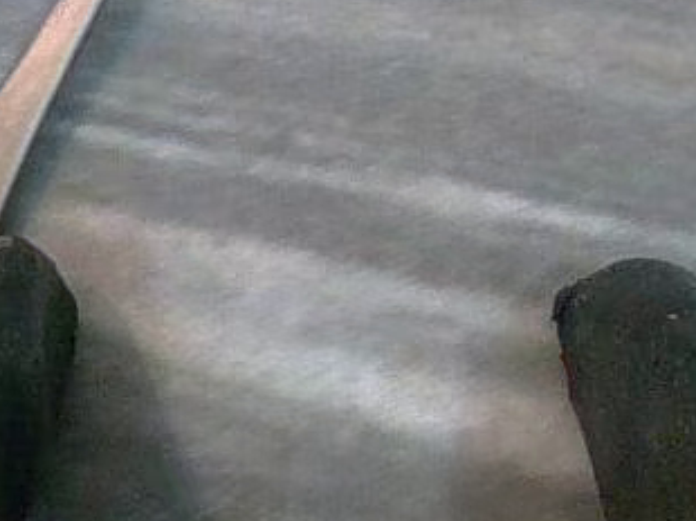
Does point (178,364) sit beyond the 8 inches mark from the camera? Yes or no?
No.

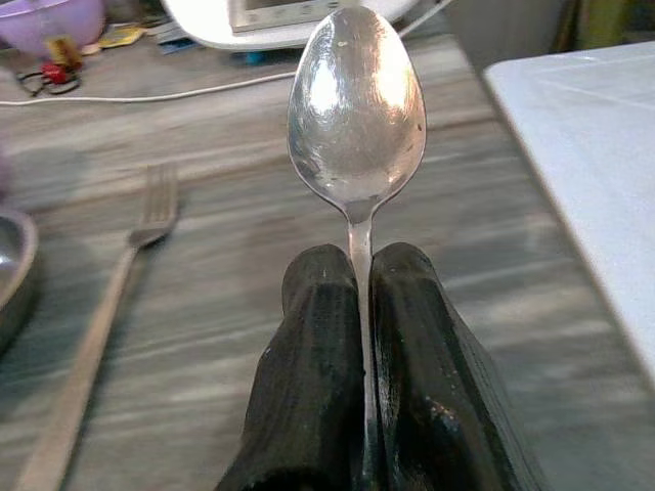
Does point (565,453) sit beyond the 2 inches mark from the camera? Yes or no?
Yes.

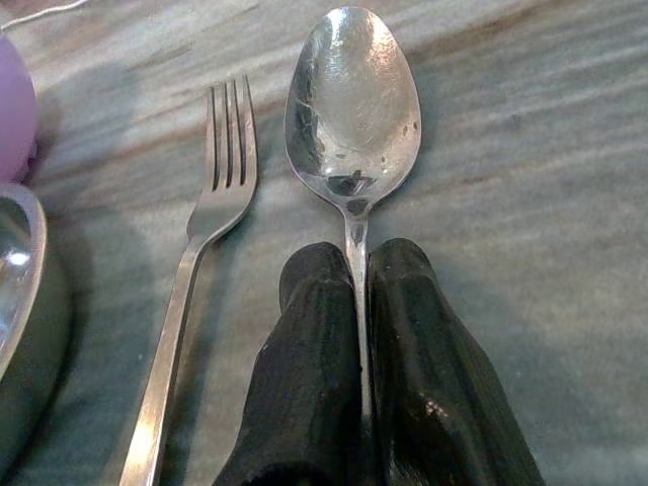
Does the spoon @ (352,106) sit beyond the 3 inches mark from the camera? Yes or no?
Yes.

